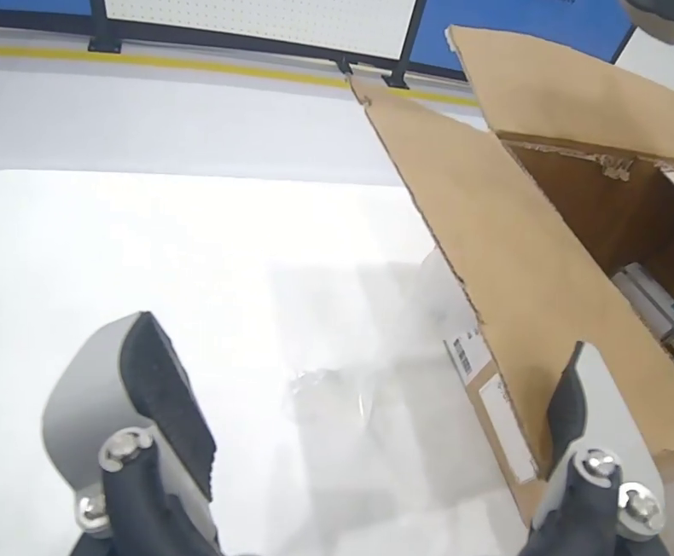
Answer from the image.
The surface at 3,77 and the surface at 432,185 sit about 2211 millimeters from each other.
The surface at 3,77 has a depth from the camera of 1737 millimeters.
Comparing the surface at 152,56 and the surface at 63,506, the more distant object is the surface at 152,56.
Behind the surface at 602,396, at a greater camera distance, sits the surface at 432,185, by 113 millimeters.
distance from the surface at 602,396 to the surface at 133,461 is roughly 105 millimeters
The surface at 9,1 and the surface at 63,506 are 2483 millimeters apart.
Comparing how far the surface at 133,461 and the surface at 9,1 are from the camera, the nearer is the surface at 133,461.
